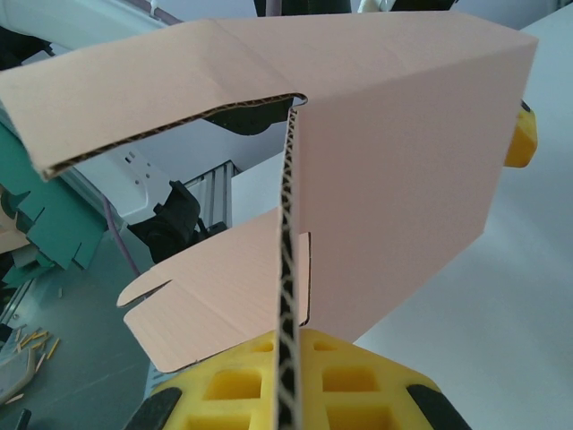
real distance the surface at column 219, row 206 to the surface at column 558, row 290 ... 52.2 centimetres
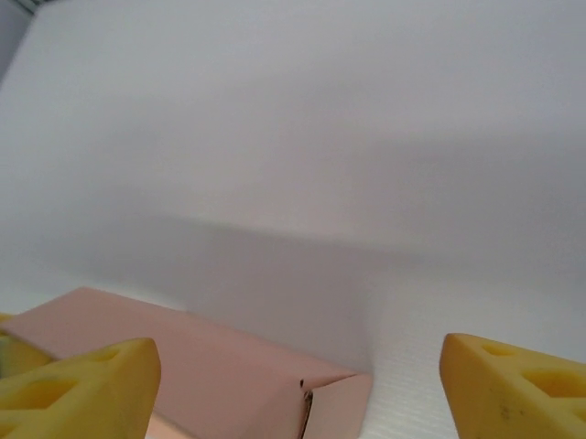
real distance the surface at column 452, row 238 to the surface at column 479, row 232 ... 1.6 centimetres
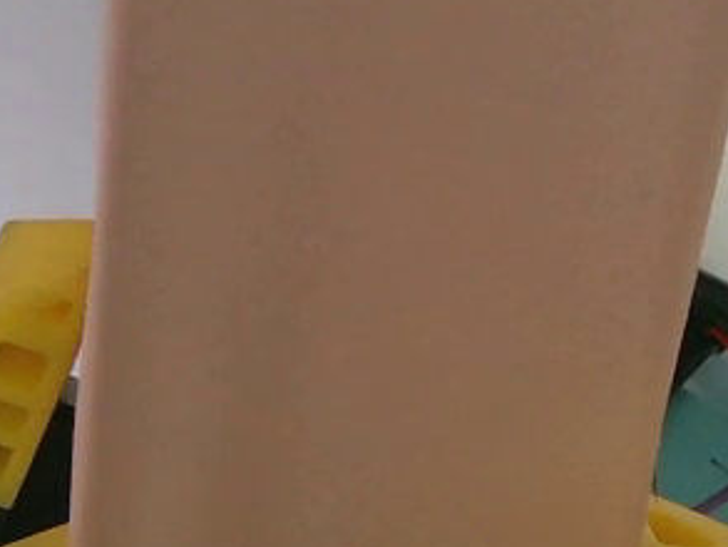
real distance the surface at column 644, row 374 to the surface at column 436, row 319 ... 1.5 centimetres
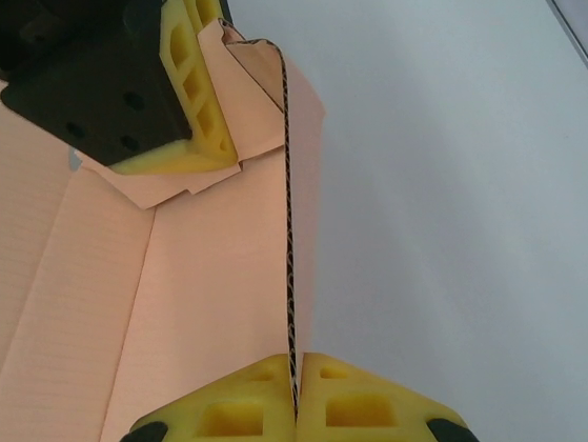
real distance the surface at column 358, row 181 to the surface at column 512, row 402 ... 18.3 centimetres
